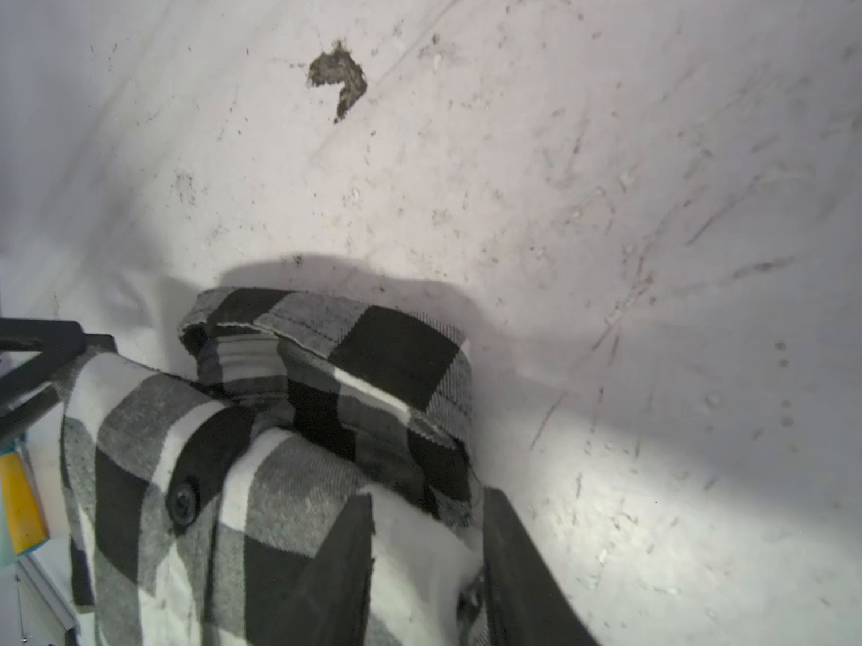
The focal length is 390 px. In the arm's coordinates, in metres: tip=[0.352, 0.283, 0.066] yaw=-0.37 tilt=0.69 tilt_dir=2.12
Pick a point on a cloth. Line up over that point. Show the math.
Cloth: at (213, 472)
Spot straight below the gripper: (493, 440)
Gap right in the picture ~ -0.078 m
Gap up in the picture ~ -0.008 m
Picture right, in the arm's axes = (cos(yaw), sin(yaw)) = (cos(-0.37), sin(-0.37)) = (0.932, -0.362)
Picture up, in the arm's axes = (-sin(yaw), cos(yaw)) = (0.362, 0.932)
Move = gap right * picture right + gap up * picture up = -0.078 * (0.932, -0.362) + (-0.008) * (0.362, 0.932) = (-0.076, 0.021) m
Target = tip + move = (0.352, 0.283) + (-0.076, 0.021) = (0.276, 0.304) m
Length of the move = sqrt((-0.076)**2 + 0.021**2) = 0.079 m
Lined up already (within 0.02 m)? 0.079 >= 0.02, so no
